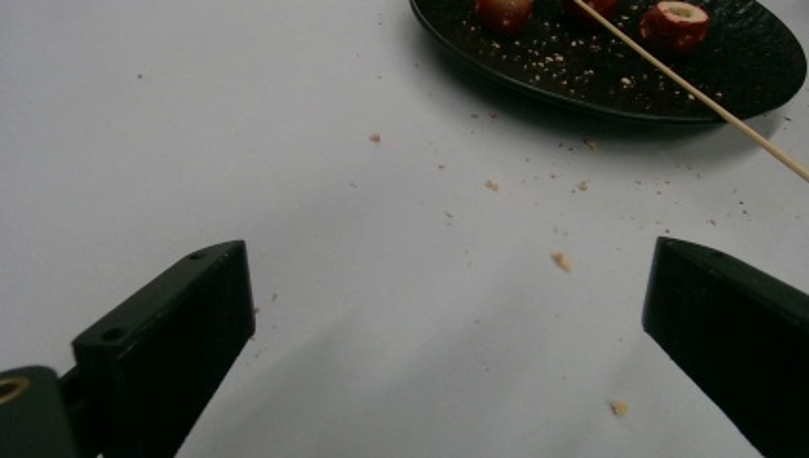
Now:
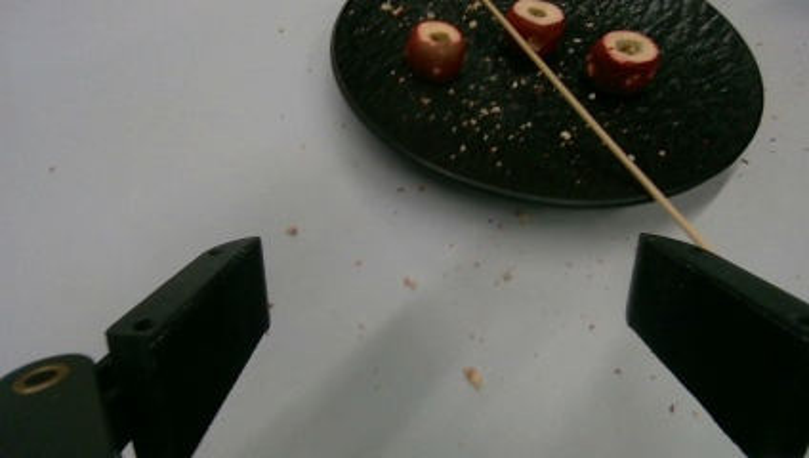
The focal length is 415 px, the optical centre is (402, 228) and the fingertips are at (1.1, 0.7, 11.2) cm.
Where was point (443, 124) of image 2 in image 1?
[515, 63]
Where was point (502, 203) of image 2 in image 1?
[571, 132]
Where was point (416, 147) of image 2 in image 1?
[496, 68]
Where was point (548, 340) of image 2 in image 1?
[628, 238]
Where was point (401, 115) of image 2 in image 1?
[477, 50]
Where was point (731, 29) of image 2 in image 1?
[766, 12]
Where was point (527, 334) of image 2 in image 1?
[608, 232]
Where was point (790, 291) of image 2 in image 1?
out of view
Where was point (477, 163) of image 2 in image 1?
[553, 87]
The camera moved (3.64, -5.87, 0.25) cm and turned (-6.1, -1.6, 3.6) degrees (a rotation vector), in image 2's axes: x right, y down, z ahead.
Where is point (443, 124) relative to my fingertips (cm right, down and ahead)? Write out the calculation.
Match in image 1: (515, 63)
Lens distortion: small
Without the rotation = (515, 63) rotated by (6.1, 1.6, -3.6) degrees = (521, 0)
Disparity in y = 0 − 124 = -124 px
Pixels from centre = 0 − 228 = -228 px
Depth = (focal length × move down − pixels from centre × move ahead) ÷ disparity = (415 × (-5.87) − (-228) × 0.25) ÷ (-124) = (-2436.05 − (-57)) ÷ (-124) = -2379.05 ÷ (-124) = 19.2 cm
Right of the camera = (x − centre x) × depth ÷ focal length = (443 − 402) × 19.2 ÷ 415 = 1.9 cm
Down from the camera = (y − centre y) × depth ÷ focal length = (124 − 228) × 19.2 ÷ 415 = -4.8 cm
From the fingertips = (right, down, depth) − fingertips = (1.9, -4.8, 19.2) − (1.1, 0.7, 11.2) = (0.8, -5.5, 8.0) cm
Would the fingertips close on that exact spot? no
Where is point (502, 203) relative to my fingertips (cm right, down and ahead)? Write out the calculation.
Match in image 1: (571, 132)
Lens distortion: small
Without the rotation = (571, 132) rotated by (6.1, 1.6, -3.6) degrees = (582, 71)
Disparity in y = 71 − 203 = -132 px
Pixels from centre = 71 − 228 = -157 px
Depth = (focal length × move down − pixels from centre × move ahead) ÷ disparity = (415 × (-5.87) − (-157) × 0.25) ÷ (-132) = (-2436.05 − (-39.25)) ÷ (-132) = -2396.8 ÷ (-132) = 18.2 cm
Right of the camera = (x − centre x) × depth ÷ focal length = (502 − 402) × 18.2 ÷ 415 = 4.4 cm
Down from the camera = (y − centre y) × depth ÷ focal length = (203 − 228) × 18.2 ÷ 415 = -1.1 cm
From the fingertips = (right, down, depth) − fingertips = (4.4, -1.1, 18.2) − (1.1, 0.7, 11.2) = (3.3, -1.8, 7.0) cm
Would the fingertips close on that exact spot? no
